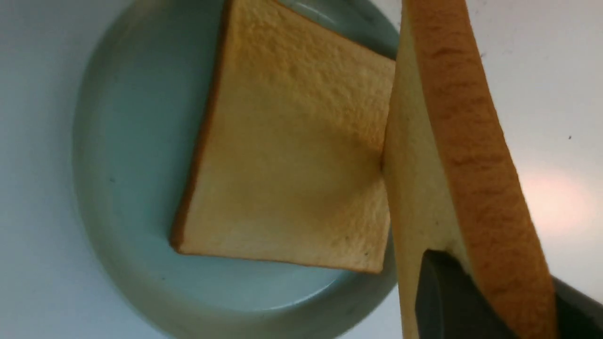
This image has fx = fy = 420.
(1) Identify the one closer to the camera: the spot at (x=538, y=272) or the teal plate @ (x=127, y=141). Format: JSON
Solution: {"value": "spot at (x=538, y=272)"}
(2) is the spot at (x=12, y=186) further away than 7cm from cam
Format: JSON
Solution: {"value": true}
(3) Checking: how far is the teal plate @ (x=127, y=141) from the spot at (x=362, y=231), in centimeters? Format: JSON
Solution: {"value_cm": 11.7}
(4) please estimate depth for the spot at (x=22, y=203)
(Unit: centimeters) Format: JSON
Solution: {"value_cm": 15.7}
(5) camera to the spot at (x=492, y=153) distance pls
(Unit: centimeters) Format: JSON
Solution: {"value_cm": 10.1}
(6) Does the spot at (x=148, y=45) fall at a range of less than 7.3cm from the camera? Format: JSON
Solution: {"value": false}
